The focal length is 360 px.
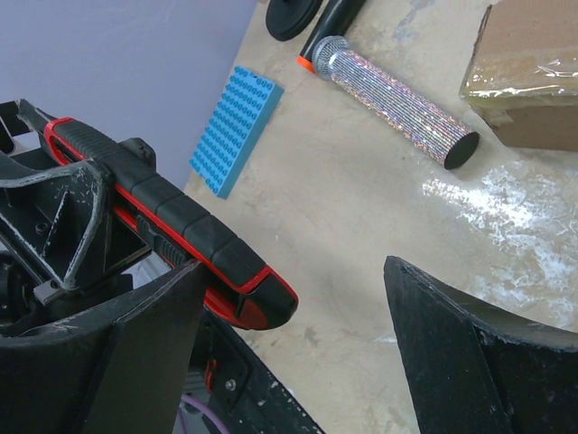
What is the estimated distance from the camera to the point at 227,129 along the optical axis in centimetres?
56.8

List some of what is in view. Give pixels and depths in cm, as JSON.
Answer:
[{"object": "red-and-black utility knife", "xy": [181, 217], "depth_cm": 14.3}]

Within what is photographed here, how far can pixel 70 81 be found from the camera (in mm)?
535

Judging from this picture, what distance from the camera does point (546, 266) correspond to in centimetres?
25.8

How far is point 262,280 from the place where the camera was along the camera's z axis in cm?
13.8

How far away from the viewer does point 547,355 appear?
5.2 centimetres

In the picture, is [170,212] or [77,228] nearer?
[170,212]

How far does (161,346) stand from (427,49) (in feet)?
1.254

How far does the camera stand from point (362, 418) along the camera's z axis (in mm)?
333

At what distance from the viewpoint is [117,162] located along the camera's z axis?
0.506ft

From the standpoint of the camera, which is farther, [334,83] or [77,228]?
[334,83]

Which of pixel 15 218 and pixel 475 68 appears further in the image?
pixel 475 68

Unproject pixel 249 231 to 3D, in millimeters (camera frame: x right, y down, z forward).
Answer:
(-66, 13, 508)

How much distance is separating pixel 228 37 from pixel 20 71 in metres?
0.334

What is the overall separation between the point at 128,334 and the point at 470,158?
312 millimetres

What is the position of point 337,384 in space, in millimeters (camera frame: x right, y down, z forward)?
(42, 165, 359)

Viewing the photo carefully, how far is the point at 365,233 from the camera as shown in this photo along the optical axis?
1.224 ft

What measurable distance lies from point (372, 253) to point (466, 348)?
288mm
